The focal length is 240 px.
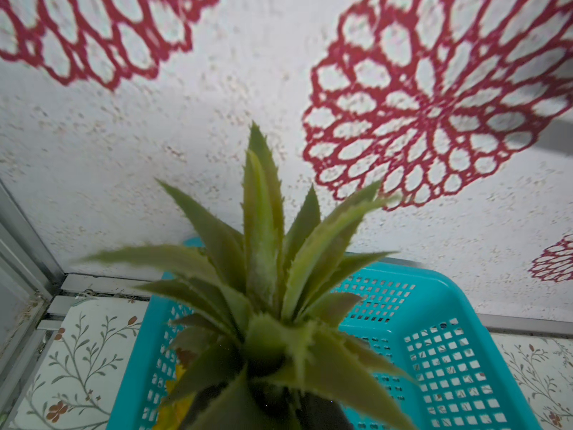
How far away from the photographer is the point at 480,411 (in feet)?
0.84

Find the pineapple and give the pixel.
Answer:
[258, 297]

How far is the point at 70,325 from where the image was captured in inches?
10.48

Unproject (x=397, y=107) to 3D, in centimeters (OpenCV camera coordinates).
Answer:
(8.3, -7.6, 18.7)

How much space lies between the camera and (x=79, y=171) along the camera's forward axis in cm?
19.9

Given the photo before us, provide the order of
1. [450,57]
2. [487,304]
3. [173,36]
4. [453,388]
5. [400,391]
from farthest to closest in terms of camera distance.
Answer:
[487,304] > [400,391] > [453,388] > [450,57] > [173,36]

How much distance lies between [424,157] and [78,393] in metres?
0.40

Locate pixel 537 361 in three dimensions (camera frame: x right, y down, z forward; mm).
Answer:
(383, 209, 400)

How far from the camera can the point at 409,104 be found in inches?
7.35

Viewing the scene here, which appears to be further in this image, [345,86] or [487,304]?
[487,304]

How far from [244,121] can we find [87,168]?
14.4 centimetres

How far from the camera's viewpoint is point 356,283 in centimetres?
30.3

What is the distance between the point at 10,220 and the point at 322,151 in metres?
0.32

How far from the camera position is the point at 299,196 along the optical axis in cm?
24.0

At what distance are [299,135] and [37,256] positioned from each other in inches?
13.25

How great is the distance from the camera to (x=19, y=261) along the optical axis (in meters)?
0.27

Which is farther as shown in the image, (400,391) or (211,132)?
(400,391)

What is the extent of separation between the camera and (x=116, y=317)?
28.4cm
